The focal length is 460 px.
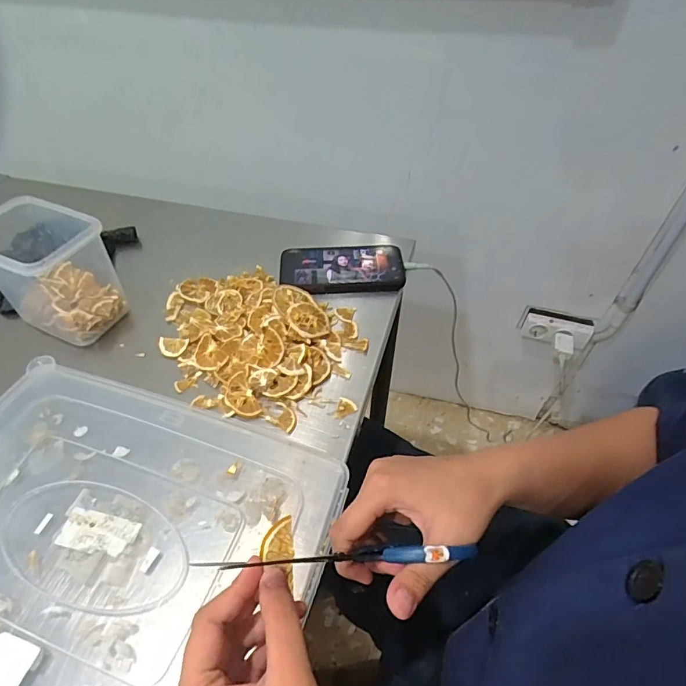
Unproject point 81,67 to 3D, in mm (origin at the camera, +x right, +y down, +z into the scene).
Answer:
(-614, -640, 1105)

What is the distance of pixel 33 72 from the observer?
44.37 inches

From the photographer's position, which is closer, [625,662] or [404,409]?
[625,662]

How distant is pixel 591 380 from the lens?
3.729ft

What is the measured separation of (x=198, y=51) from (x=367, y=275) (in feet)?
2.407

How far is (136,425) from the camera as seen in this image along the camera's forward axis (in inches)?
16.63

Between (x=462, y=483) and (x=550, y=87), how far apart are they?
74.3 centimetres

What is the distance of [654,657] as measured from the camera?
7.07 inches

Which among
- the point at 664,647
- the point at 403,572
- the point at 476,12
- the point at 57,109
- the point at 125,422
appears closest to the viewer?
the point at 664,647

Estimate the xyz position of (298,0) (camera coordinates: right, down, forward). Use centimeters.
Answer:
(-7.2, -52.6, 75.7)

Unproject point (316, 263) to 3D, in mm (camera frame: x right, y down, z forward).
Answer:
(-35, -97, 584)

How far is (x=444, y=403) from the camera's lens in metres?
1.315

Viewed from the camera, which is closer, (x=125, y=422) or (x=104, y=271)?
(x=125, y=422)

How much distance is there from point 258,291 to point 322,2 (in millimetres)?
507

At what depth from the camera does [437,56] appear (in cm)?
81.9

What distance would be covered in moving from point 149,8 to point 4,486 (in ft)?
3.059

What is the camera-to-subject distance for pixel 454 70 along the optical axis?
0.843m

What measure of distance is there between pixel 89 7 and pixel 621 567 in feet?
4.138

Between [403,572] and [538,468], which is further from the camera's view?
[538,468]

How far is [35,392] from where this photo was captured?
448 mm

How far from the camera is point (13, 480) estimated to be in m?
0.387

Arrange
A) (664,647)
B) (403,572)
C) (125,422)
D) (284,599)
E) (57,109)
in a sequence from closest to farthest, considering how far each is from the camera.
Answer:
(664,647)
(284,599)
(403,572)
(125,422)
(57,109)

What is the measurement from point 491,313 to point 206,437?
829 mm
